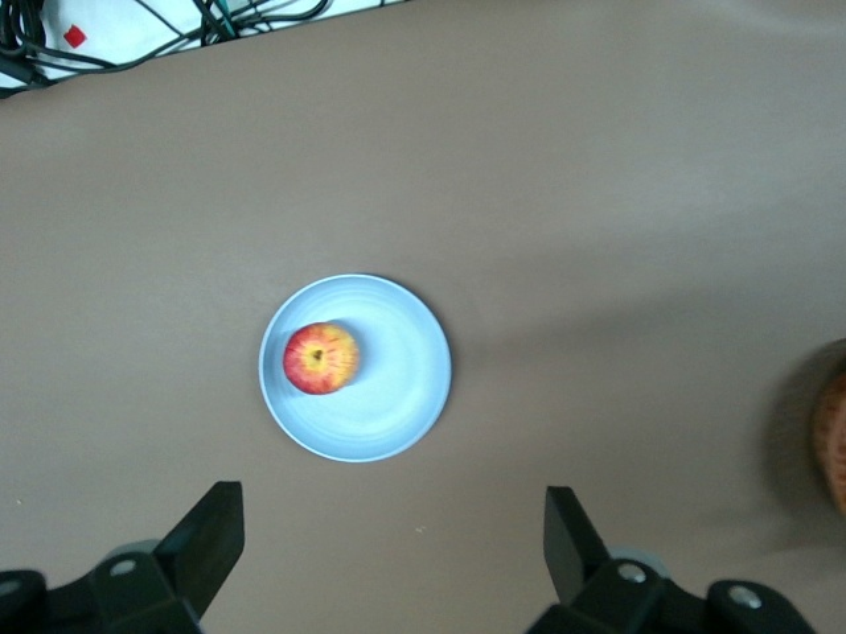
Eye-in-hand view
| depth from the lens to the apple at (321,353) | 49.6 centimetres |
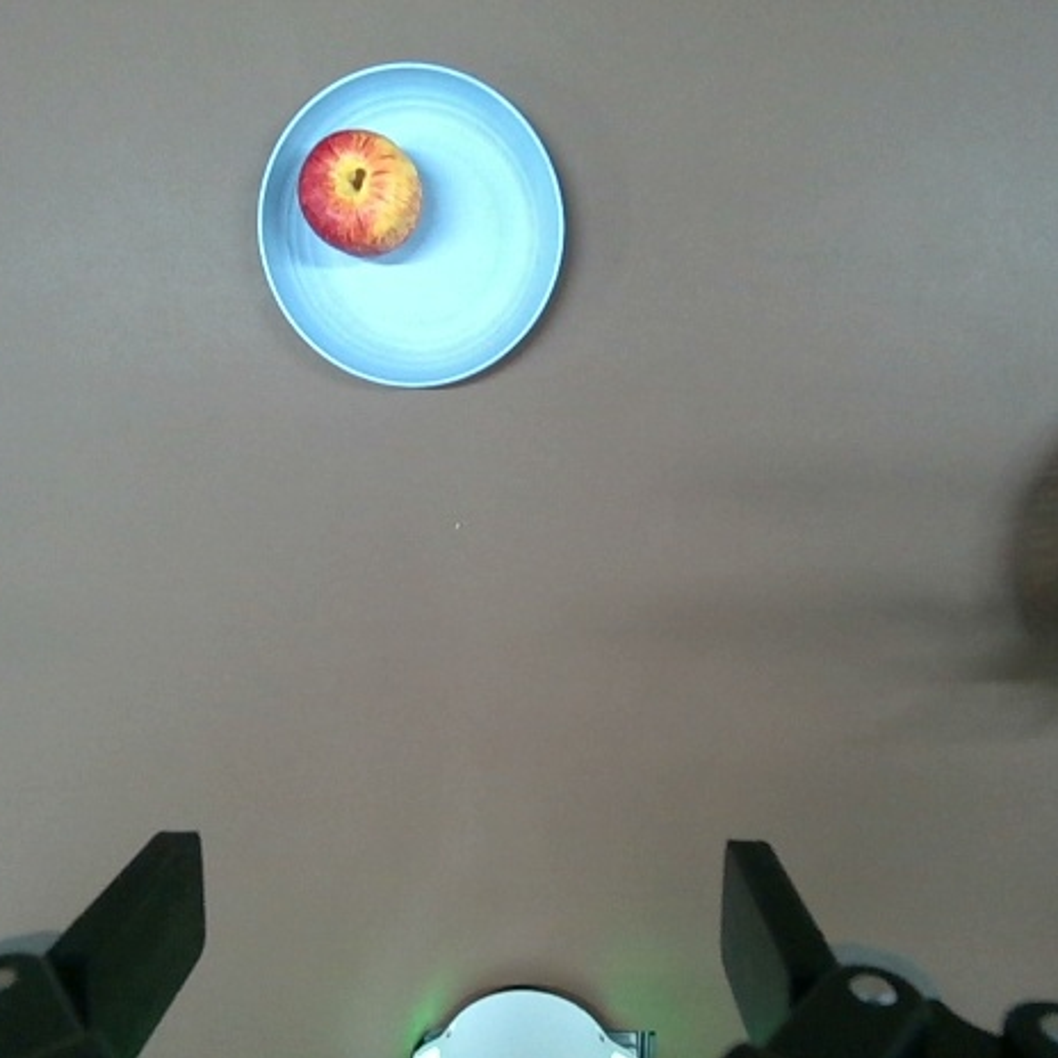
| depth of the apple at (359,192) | 52.7 centimetres |
